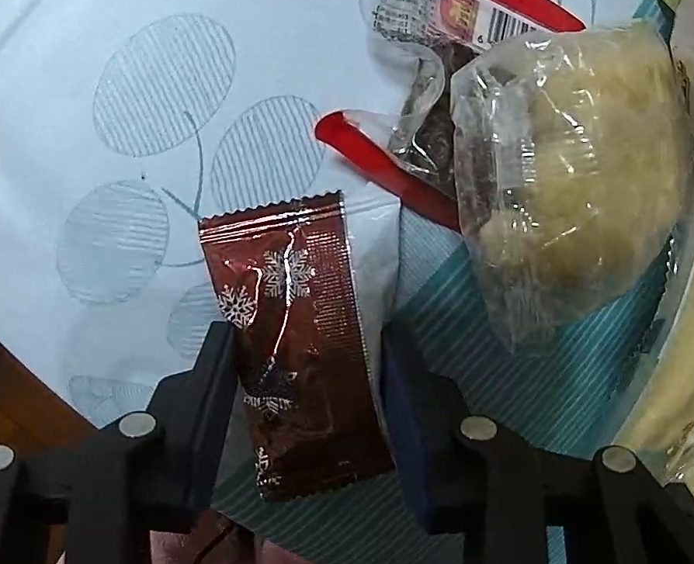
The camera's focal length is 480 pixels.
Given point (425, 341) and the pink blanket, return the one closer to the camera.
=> No pink blanket visible.
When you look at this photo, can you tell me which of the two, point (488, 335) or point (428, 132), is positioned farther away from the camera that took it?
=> Point (488, 335).
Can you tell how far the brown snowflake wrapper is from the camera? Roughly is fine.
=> 12 centimetres.
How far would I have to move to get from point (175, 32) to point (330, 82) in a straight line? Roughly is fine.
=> 4 centimetres.
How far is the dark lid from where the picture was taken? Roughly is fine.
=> Dark lid not found.
